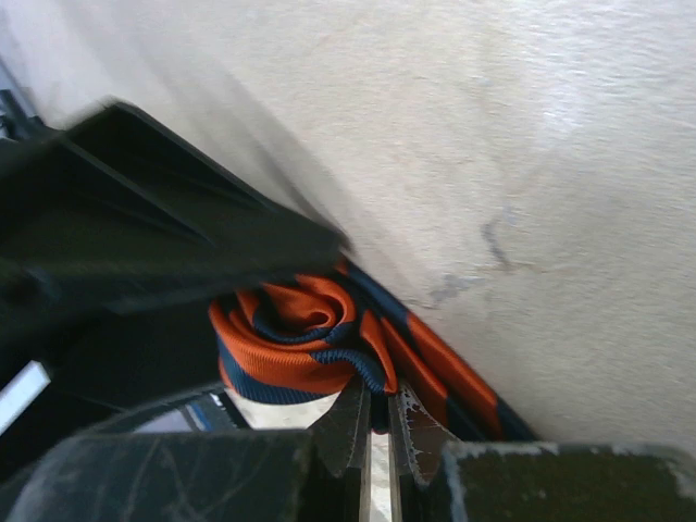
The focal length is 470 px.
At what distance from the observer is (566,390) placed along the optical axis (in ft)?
0.35

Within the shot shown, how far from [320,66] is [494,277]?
0.07 meters

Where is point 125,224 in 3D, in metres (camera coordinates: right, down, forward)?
(-0.060, -0.010, 0.134)

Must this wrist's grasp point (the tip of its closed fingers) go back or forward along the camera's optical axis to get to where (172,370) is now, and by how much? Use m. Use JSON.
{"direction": "forward", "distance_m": 0.022}

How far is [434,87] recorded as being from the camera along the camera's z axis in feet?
0.34

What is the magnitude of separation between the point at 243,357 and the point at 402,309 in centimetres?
4.9

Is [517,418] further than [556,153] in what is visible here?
Yes

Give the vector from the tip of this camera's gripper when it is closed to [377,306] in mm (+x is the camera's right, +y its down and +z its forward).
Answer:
(-1, -24, 1)

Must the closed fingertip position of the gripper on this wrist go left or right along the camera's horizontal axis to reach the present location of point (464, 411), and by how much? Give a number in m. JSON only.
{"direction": "right", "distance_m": 0.022}

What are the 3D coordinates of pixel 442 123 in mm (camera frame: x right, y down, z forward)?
(22, -32, 107)

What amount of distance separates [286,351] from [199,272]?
0.03 metres

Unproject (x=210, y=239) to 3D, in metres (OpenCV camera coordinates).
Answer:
(-0.038, -0.006, 0.135)

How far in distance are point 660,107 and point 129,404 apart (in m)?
0.17

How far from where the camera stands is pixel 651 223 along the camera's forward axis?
0.08 m

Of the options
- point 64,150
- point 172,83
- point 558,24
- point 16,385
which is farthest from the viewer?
point 172,83

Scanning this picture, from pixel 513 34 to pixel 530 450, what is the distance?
80 mm

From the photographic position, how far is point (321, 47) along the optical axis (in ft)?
0.42

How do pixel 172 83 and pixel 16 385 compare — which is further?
pixel 172 83

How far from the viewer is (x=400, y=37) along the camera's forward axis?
0.351 feet

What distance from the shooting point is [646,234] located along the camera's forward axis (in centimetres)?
8.0

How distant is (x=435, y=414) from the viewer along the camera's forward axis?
0.435ft

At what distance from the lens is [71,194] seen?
0.13 m

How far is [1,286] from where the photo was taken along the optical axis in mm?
105

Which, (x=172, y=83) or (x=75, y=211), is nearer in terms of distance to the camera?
(x=75, y=211)

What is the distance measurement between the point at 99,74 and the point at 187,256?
212 mm

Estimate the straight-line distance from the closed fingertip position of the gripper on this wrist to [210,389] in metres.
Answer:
0.06

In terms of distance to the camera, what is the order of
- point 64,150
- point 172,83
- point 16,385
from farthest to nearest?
1. point 172,83
2. point 16,385
3. point 64,150
